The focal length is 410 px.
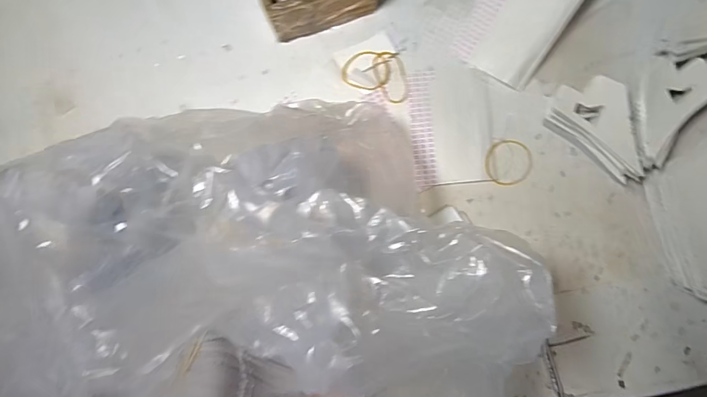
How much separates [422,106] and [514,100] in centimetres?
8.5

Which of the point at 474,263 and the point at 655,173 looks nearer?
the point at 474,263

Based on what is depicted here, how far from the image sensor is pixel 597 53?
38.5 cm

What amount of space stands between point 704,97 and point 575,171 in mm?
111

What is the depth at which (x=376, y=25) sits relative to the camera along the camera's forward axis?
1.319 feet

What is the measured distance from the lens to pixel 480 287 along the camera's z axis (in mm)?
191

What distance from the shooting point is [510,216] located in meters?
0.379

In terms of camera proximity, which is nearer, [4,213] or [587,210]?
[4,213]

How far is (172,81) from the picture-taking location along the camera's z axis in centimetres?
41.1

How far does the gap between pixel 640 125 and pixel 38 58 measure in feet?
1.859

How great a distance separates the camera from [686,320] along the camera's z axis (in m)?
0.355

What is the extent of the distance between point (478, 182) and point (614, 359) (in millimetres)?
192

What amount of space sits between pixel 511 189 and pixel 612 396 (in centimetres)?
19.7

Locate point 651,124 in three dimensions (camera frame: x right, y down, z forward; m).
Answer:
(0.247, -0.061, 0.340)

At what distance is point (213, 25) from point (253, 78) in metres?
0.071

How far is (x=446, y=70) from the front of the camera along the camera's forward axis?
38.8 cm

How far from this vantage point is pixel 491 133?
384 millimetres

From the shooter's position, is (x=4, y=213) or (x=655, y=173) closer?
(x=4, y=213)

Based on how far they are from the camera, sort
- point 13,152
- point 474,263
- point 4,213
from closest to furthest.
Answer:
1. point 474,263
2. point 4,213
3. point 13,152

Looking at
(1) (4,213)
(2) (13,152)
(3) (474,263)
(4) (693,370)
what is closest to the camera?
(3) (474,263)

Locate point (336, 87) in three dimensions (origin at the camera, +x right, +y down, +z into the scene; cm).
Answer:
(-1.6, -10.7, 39.7)

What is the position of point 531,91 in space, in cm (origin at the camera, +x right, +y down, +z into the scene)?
(16.5, -9.9, 38.2)

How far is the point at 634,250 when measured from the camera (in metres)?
0.365
